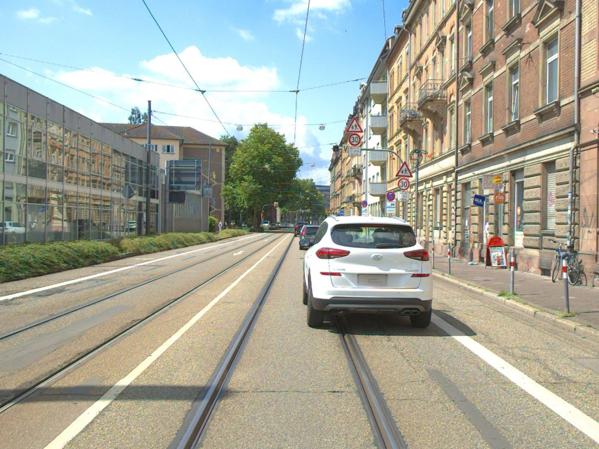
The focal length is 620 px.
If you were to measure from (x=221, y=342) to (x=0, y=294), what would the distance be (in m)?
7.71

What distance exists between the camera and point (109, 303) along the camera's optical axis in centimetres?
1199

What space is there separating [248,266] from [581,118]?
11999 millimetres

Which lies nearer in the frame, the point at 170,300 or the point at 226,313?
the point at 226,313

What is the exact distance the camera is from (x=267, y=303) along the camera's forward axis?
1231 cm

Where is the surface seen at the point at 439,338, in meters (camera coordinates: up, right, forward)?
(-1.52, 1.96, 8.63)

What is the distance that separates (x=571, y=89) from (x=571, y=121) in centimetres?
83

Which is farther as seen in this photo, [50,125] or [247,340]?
[50,125]

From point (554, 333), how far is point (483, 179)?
43.2 feet

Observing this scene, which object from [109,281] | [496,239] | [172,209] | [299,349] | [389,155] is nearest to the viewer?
[299,349]

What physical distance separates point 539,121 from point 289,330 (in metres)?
13.3

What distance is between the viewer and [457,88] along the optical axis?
1120 inches

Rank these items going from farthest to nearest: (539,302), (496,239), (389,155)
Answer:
(389,155)
(496,239)
(539,302)

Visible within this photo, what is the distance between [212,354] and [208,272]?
12384mm

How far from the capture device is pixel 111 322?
380 inches

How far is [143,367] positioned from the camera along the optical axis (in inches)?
262

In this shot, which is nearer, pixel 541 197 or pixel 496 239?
pixel 541 197

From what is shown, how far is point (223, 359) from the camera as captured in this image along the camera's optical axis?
7209mm

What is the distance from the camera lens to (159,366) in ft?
22.0

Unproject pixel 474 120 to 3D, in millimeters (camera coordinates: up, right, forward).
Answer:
(4239, 7529, 26405)

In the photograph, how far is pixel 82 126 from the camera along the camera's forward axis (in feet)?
118

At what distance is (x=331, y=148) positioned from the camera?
2911 cm

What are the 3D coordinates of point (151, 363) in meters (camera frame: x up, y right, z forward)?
(-1.44, -1.61, 6.86)
